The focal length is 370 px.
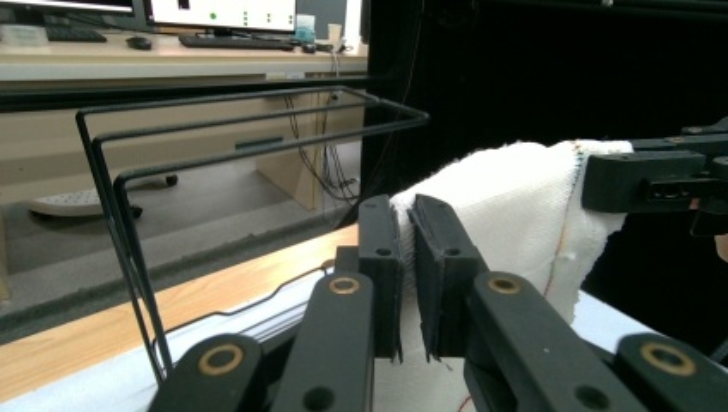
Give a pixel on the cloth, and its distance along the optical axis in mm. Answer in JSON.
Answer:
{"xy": [517, 206], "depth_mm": 132}

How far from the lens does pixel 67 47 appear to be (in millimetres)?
1095

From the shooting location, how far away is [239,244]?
156.6 centimetres

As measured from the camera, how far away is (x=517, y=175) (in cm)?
13.1

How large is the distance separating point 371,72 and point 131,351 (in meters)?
1.24

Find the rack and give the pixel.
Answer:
(232, 129)

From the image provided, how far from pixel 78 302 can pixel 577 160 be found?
4.952 feet

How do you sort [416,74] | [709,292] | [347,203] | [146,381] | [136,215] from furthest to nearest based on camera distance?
[347,203] > [136,215] > [416,74] > [709,292] > [146,381]

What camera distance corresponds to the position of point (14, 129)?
3.417 ft

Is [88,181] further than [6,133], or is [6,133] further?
[88,181]

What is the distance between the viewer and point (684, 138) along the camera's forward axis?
176 millimetres

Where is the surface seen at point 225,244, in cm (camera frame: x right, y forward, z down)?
(-58.0, 155.4, 16.0)

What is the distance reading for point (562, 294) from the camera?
172mm

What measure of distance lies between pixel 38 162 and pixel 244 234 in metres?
0.74

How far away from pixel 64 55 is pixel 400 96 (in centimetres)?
105.5

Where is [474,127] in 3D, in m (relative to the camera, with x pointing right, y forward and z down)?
(0.432, 1.461, -0.308)

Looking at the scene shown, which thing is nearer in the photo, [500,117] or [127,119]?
[127,119]

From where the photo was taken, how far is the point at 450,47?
55.65 inches

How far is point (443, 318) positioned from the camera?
0.08m
